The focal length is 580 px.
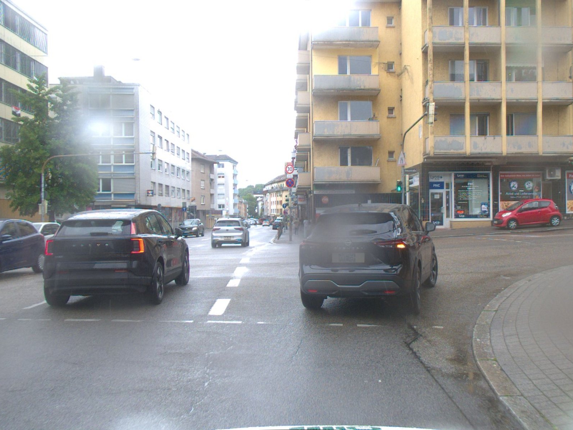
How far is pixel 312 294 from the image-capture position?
27.1 ft

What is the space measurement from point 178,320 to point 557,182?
31.3m

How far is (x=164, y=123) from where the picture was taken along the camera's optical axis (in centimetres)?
7412

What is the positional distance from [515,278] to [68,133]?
135 ft

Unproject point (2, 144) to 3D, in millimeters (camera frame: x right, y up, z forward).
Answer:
(-22627, 5324, 46800)

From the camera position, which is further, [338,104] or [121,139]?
[121,139]

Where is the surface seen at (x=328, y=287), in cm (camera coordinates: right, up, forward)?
(59, -98, 816)

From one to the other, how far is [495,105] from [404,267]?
28.2 m

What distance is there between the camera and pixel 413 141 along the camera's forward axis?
1414 inches

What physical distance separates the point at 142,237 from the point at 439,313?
15.3 ft

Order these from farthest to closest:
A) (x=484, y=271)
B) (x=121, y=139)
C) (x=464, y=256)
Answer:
(x=121, y=139) > (x=464, y=256) > (x=484, y=271)

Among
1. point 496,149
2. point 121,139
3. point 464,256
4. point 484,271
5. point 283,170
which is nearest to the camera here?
point 484,271

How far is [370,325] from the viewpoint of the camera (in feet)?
25.8

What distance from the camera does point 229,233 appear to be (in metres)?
28.6

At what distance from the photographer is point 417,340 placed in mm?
7829

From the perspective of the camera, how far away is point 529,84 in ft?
105

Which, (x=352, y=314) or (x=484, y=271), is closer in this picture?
(x=352, y=314)

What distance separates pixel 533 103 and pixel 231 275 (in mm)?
25370

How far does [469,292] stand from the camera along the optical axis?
34.1ft

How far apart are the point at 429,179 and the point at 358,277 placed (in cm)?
2674

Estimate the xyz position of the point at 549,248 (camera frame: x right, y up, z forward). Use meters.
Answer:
(8.10, -0.97, 17.52)

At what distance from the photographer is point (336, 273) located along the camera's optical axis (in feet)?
26.6

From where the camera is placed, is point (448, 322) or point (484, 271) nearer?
point (448, 322)
